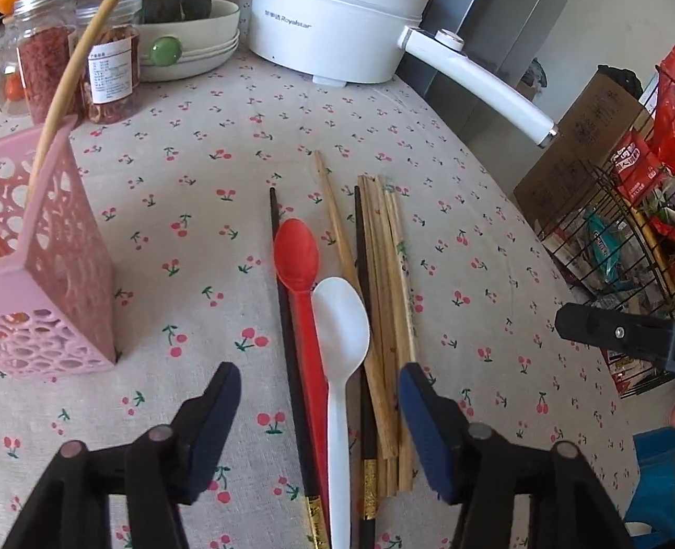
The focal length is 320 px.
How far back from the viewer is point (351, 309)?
173 mm

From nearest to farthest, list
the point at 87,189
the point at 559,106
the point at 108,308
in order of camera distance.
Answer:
the point at 108,308
the point at 87,189
the point at 559,106

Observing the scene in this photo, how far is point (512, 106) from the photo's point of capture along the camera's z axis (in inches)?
11.26

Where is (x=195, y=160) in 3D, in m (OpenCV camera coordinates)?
(-0.108, -0.089, 0.220)

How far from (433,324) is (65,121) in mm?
228

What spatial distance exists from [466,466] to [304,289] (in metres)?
0.127

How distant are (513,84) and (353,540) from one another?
1313 mm

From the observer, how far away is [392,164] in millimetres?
291

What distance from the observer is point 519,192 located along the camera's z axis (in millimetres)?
998

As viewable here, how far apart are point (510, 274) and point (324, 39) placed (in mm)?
311

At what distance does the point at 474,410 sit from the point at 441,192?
0.200m

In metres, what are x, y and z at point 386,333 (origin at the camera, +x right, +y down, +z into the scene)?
(0.029, 0.034, 0.185)

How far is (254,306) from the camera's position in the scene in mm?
173

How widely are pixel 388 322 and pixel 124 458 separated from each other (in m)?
0.157

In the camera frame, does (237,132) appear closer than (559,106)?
Yes

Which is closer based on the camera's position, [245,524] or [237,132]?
[245,524]

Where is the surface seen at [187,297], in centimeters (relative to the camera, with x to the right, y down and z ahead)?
(-8.2, 1.2, 16.4)

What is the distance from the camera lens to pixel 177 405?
13.2cm

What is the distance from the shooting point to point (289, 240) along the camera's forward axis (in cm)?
18.7

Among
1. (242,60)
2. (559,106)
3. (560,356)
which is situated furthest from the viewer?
(559,106)

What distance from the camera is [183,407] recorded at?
78mm

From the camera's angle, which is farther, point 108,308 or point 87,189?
point 87,189

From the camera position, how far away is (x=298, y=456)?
0.135 metres
